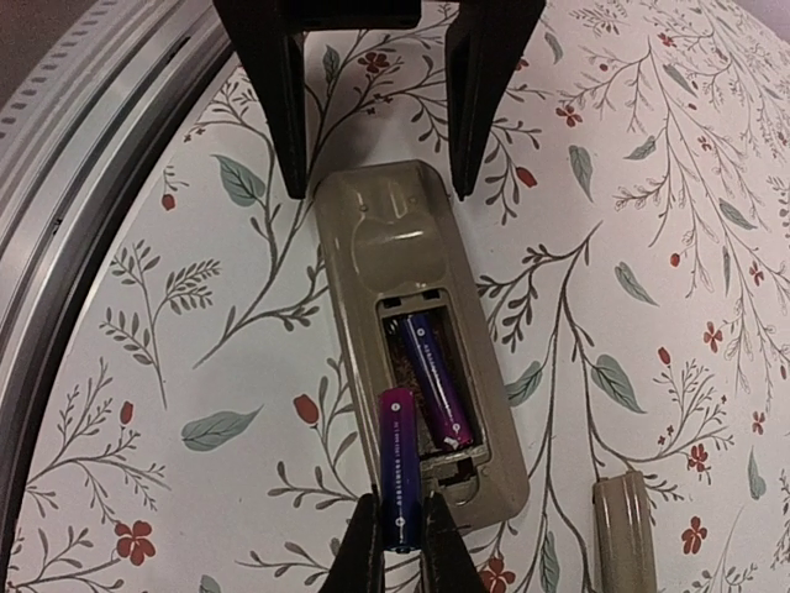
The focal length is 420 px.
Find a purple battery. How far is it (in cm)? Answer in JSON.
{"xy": [448, 425], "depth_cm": 12.1}
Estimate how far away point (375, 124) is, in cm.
17.9
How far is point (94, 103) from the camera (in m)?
0.17
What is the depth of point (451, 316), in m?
0.13
